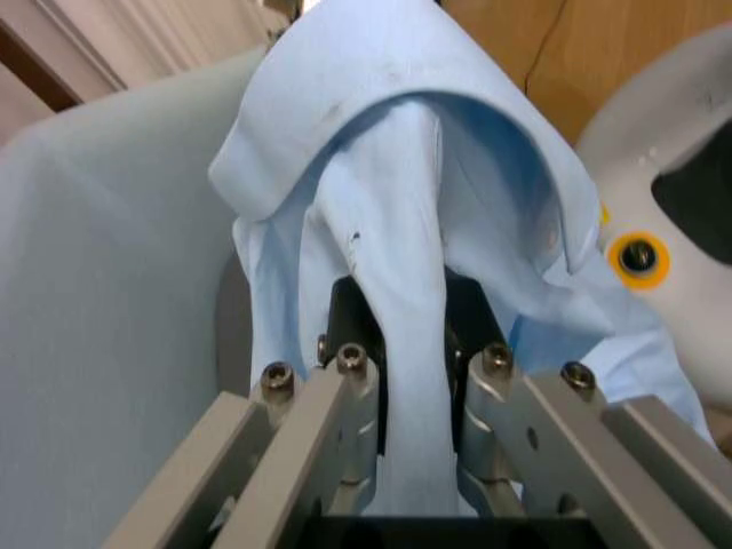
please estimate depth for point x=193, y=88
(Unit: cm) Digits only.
65.4

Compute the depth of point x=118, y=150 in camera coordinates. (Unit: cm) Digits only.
64.5

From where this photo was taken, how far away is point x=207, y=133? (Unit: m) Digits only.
0.682

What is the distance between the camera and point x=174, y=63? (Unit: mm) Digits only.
1091

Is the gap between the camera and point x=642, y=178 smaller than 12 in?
no

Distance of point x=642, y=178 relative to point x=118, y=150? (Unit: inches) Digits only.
36.1

